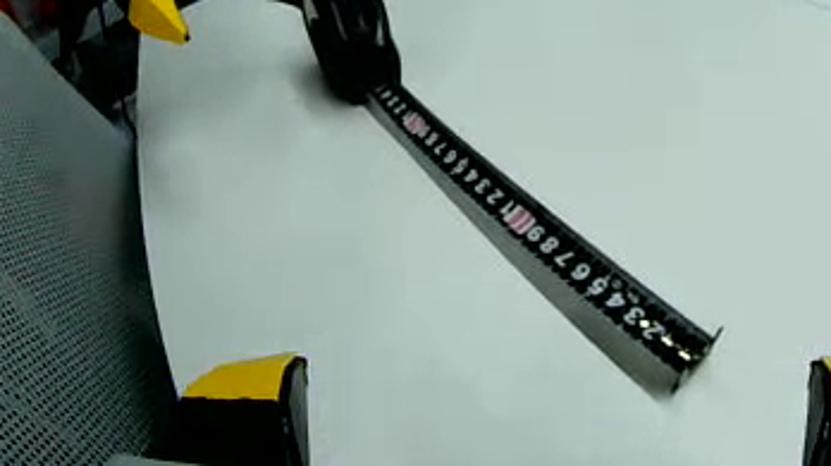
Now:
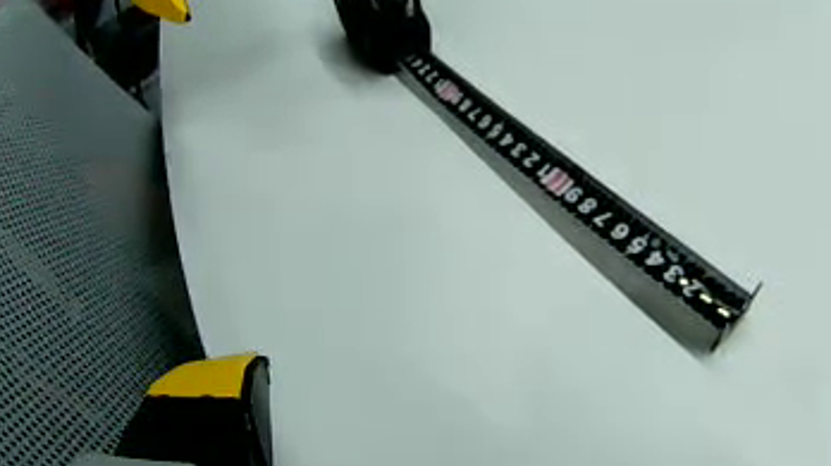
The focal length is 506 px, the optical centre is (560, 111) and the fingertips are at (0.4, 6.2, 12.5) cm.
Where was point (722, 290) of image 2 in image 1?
[682, 333]
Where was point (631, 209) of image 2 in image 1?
[592, 249]
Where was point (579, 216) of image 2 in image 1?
[540, 256]
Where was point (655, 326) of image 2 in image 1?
[615, 366]
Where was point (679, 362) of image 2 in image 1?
[638, 401]
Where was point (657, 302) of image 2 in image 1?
[617, 344]
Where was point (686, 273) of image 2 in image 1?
[647, 315]
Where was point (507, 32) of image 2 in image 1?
[476, 61]
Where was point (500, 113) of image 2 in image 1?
[465, 148]
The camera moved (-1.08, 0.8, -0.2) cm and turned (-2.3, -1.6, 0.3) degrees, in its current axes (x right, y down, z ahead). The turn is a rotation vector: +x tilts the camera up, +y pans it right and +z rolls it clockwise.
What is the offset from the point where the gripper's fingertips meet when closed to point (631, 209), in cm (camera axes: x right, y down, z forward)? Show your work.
Match in image 1: (592, 249)
Lens distortion: small
Corrected for the turn = (592, 249) rotated by (2.3, 1.6, -0.3) degrees = (606, 227)
Disparity in x = 606 − 631 = -25 px
Pixels from centre = 606 − 560 = 46 px
Depth = (focal length × move right − pixels from centre × move ahead) / disparity = (506 × (-1.08) − 46 × (-0.2)) / (-25) = (-546.48 − (-9.2)) / (-25) = -537.28 / (-25) = 21.5 cm
Right of the camera = (x − centre x) × depth / focal length = (631 − 560) × 21.5 / 506 = 3.0 cm
Down from the camera = (y − centre y) × depth / focal length = (209 − 111) × 21.5 / 506 = 4.2 cm
From the fingertips = (right, down, depth) − fingertips = (3.0, 4.2, 21.5) − (0.4, 6.2, 12.5) = (2.6, -2.0, 9.0) cm
Would the fingertips close on that exact spot? no
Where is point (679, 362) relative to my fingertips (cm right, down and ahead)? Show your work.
Match in image 1: (638, 401)
Lens distortion: too large to triangulate
Depth ≈ 17.2 cm
Right of the camera ≈ 4.5 cm
Down from the camera ≈ 9.5 cm
From the fingertips = (right, down, depth) − fingertips = (4.5, 9.5, 17.2) − (0.4, 6.2, 12.5) = (4.1, 3.3, 4.7) cm
Would the fingertips close on that exact spot? no
